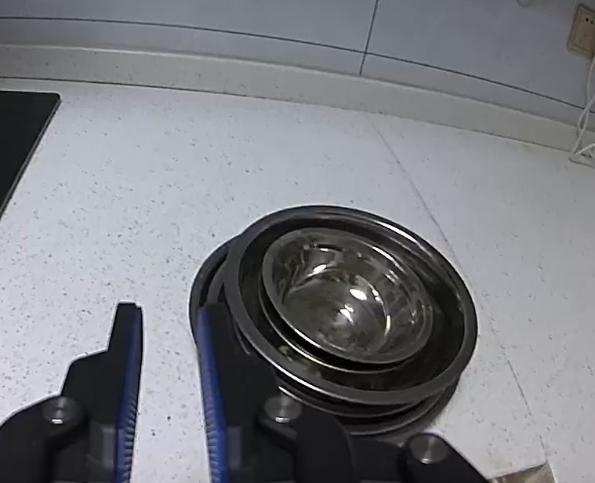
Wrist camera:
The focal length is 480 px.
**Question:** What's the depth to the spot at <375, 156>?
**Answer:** 59.4 cm

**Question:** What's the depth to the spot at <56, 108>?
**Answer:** 51.2 cm

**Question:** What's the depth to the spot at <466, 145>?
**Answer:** 70.4 cm

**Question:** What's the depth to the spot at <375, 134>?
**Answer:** 64.3 cm

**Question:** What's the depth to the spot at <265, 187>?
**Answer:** 48.3 cm

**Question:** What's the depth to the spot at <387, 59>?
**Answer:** 67.1 cm

